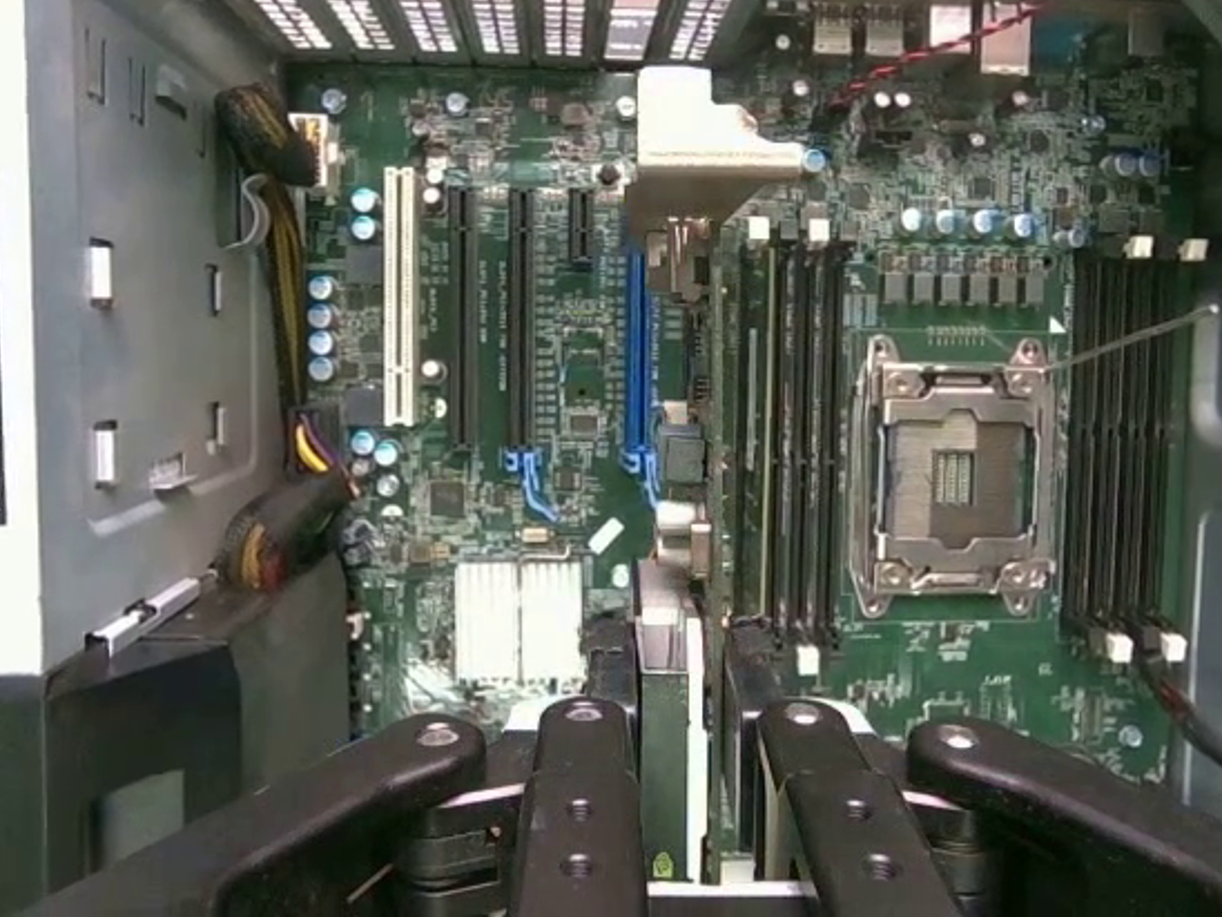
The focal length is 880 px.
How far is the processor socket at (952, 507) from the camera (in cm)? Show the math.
Real size ≈ 8.3 cm
Endpoints: (952, 364), (952, 592)
Apparent size = 592 - 364 = 228 px
Depth = focal length × real size / apparent size = 880 × 8.3 / 228 = 32.0 cm
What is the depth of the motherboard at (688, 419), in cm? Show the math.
Real size ≈ 30.4 cm
Endpoints: (340, 437), (1180, 396)
Apparent size = √((1180 - 340)² + (437 - 396)²) = 841 px
Depth = focal length × real size / apparent size = 880 × 30.4 / 841 = 31.8 cm
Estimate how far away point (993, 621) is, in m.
0.323
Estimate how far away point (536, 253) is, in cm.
30.5
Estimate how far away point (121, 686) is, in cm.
17.2
